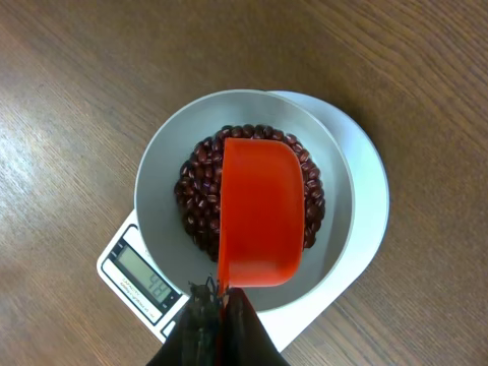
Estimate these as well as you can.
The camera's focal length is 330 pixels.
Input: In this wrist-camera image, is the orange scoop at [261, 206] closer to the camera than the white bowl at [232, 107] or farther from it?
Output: closer
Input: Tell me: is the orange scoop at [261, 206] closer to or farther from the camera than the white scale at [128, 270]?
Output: closer
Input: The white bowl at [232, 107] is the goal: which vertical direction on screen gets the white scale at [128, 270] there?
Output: up
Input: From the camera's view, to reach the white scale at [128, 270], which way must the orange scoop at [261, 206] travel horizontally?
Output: left
